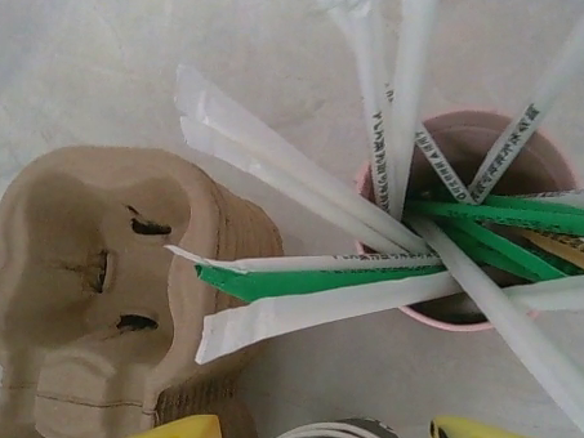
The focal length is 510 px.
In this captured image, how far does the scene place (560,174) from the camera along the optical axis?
0.21 metres

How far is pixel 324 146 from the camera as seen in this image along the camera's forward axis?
353 mm

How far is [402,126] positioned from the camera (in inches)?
7.72

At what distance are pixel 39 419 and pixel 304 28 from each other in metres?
0.30

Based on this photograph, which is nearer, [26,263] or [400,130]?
[400,130]

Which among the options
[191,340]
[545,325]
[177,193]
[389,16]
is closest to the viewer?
[191,340]

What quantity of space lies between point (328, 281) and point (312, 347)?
6.30 inches

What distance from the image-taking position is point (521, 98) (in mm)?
325

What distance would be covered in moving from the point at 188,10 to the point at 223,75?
2.57 inches

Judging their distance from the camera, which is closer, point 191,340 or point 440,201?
point 191,340

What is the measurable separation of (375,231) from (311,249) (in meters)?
0.13

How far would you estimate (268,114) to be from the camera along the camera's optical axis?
1.213 feet

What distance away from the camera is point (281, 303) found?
0.16 metres

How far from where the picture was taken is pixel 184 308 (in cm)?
19.9

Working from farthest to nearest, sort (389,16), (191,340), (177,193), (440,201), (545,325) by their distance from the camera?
(389,16) → (545,325) → (440,201) → (177,193) → (191,340)

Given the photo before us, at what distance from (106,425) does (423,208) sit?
0.558ft

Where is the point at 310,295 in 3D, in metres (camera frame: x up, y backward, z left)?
(-0.026, -0.170, -0.006)

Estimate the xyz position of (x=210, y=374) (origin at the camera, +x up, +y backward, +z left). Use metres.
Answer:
(-0.071, -0.228, 0.037)

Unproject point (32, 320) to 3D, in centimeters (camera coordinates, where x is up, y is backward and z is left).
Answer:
(-4.6, -23.1, 11.7)

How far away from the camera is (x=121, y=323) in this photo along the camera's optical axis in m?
0.25

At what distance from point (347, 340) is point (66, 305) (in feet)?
0.55

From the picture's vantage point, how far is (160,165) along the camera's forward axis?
0.21 meters

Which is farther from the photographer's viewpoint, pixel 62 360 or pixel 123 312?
pixel 123 312
